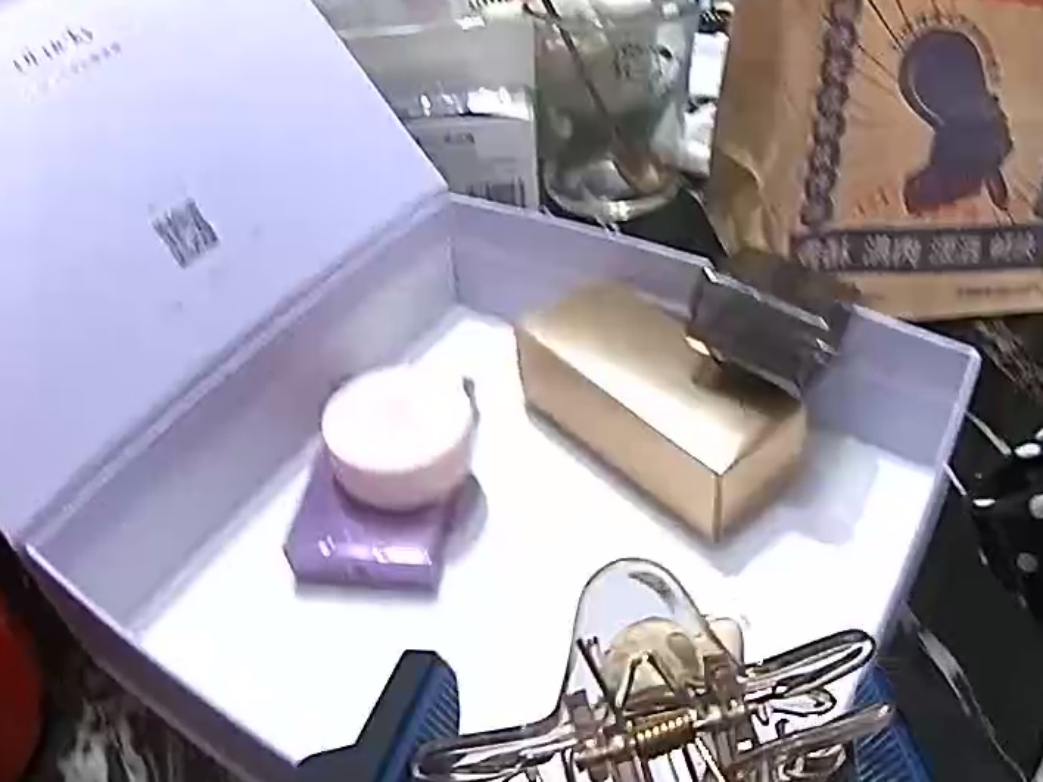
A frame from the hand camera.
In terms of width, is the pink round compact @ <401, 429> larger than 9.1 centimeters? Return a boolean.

False

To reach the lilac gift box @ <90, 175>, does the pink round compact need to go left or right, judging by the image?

Left

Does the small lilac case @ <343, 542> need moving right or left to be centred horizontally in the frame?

Right

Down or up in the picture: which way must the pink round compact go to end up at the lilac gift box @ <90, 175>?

Up

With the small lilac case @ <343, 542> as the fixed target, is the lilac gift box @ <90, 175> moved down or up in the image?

Down

